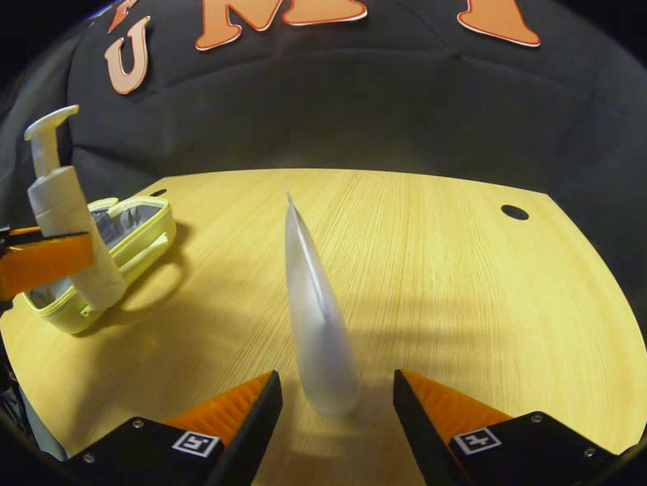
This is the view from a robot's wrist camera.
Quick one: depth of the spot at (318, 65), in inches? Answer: About 15.5 in from the camera.
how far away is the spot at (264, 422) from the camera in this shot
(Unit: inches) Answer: It's roughly 3.9 in from the lens.
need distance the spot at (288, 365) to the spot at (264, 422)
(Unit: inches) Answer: ~4.4 in
